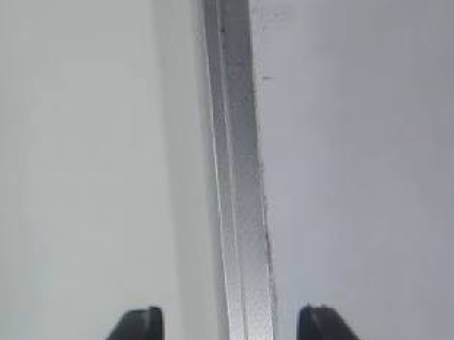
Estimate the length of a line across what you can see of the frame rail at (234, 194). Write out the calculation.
Actual size ≈ 2.0 cm
Opposite edges: (218, 196), (263, 193)
Size in the image = √((263 - 218)² + (196 - 193)²) = 45 px
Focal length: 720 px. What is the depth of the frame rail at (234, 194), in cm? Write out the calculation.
Distance = focal length × actual size / size in the image = 720 × 2.0 / 45 = 32.0 cm
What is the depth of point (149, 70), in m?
0.305
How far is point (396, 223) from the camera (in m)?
0.323
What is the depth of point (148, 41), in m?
0.303
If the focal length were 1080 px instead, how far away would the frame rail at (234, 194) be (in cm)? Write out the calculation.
Distance = focal length × actual size / size in the image = 1080 × 2.0 / 45 = 48.0 cm
